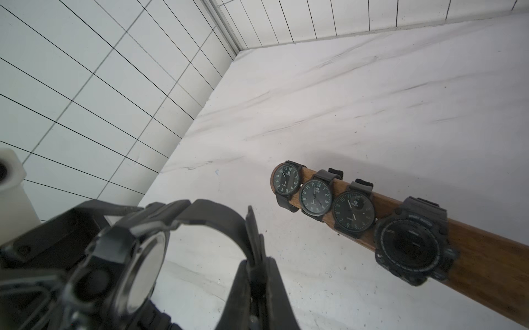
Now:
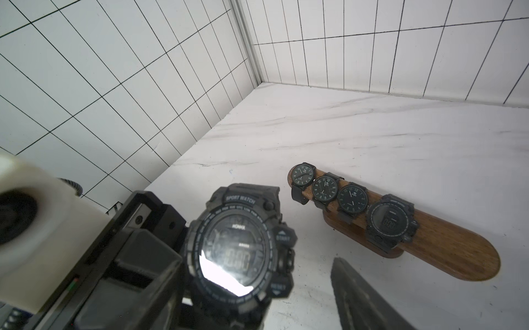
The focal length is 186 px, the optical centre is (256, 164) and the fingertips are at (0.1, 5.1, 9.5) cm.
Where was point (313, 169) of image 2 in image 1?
[298, 169]
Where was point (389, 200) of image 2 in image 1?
[407, 215]
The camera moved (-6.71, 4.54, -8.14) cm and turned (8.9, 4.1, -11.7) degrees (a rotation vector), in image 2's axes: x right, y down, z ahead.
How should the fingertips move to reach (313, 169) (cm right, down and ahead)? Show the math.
In image 1: (298, 169)
Lens distortion: small
Corrected for the turn = (298, 169) rotated by (-8.9, -4.1, 11.7) degrees = (280, 205)
Shift in y = 205 − 169 = 36 px
Pixels from centre = 205 − 164 = 41 px
Depth = (focal length × move down − pixels from centre × move ahead) / shift = (186 × 4.54 − 41 × (-8.14)) / 36 = (844.44 − (-333.74)) / 36 = 1178.18 / 36 = 32.7 cm
Right of the camera = (x − centre x) × depth / focal length = (313 − 256) × 32.7 / 186 = 10.0 cm
Down from the camera = (y − centre y) × depth / focal length = (169 − 164) × 32.7 / 186 = 0.9 cm
From the fingertips = (right, down, depth) − fingertips = (10.0, 0.9, 32.7) − (0.1, 5.1, 9.5) = (9.9, -4.2, 23.2) cm
Would the fingertips close on that exact spot? no
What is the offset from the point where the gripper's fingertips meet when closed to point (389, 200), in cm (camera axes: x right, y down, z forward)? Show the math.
In image 1: (407, 215)
Lens distortion: small
Corrected for the turn = (407, 215) rotated by (-8.9, -4.1, 11.7) degrees = (379, 273)
Shift in y = 273 − 200 = 73 px
Pixels from centre = 273 − 164 = 109 px
Depth = (focal length × move down − pixels from centre × move ahead) / shift = (186 × 4.54 − 109 × (-8.14)) / 73 = (844.44 − (-887.26)) / 73 = 1731.7 / 73 = 23.7 cm
Right of the camera ≈ 17.1 cm
Down from the camera ≈ 4.3 cm
From the fingertips = (right, down, depth) − fingertips = (17.1, 4.3, 23.7) − (0.1, 5.1, 9.5) = (17.0, -0.8, 14.2) cm
Would the fingertips close on that exact spot? no
